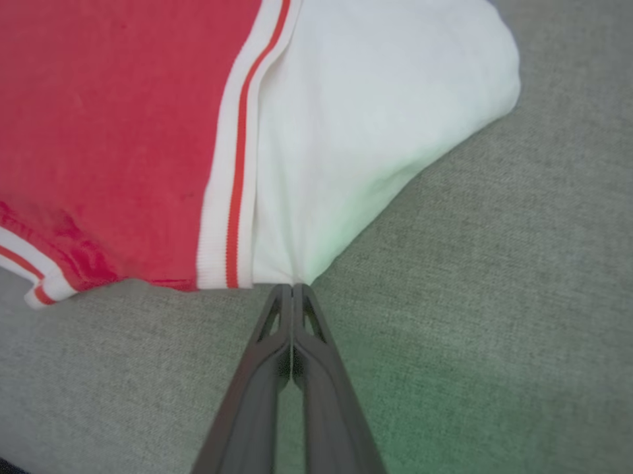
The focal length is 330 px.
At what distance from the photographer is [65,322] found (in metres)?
0.114

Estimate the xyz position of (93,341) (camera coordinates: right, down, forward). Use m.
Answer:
(-0.082, 0.039, 0.113)

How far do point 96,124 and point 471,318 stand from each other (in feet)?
0.506

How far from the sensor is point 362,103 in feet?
0.361

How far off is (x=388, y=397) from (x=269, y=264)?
0.056 m

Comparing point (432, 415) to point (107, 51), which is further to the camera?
point (107, 51)

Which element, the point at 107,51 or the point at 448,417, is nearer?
the point at 448,417

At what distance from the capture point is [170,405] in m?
0.107

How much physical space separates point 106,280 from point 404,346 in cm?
10.6

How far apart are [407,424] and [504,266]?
60 mm

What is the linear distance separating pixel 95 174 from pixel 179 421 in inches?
3.69

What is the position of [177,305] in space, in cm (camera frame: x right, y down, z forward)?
(-5.1, 2.5, 11.6)

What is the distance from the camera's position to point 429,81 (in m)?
0.113

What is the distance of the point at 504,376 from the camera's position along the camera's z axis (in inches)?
4.13

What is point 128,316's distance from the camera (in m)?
0.114

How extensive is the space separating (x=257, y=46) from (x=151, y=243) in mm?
83

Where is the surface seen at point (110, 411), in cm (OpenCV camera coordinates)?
(-7.3, 6.2, 10.8)

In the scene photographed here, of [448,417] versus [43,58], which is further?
[43,58]

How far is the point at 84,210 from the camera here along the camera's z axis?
110 mm

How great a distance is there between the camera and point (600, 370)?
4.12 inches

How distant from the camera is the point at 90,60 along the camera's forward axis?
12.9 cm
